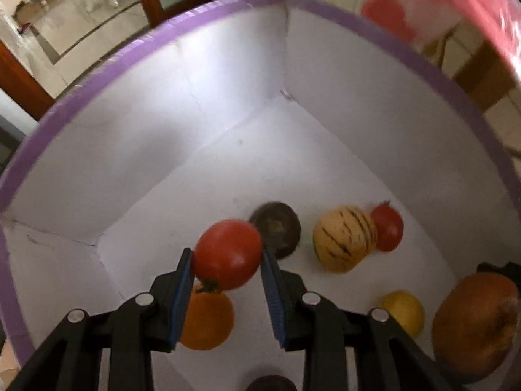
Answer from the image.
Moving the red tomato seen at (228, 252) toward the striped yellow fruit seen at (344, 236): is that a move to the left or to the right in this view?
right
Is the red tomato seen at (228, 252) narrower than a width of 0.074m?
yes
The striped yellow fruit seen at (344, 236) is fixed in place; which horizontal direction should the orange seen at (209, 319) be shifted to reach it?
right
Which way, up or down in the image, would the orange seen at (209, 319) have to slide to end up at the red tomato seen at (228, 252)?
up
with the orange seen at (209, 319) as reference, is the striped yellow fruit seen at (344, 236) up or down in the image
up
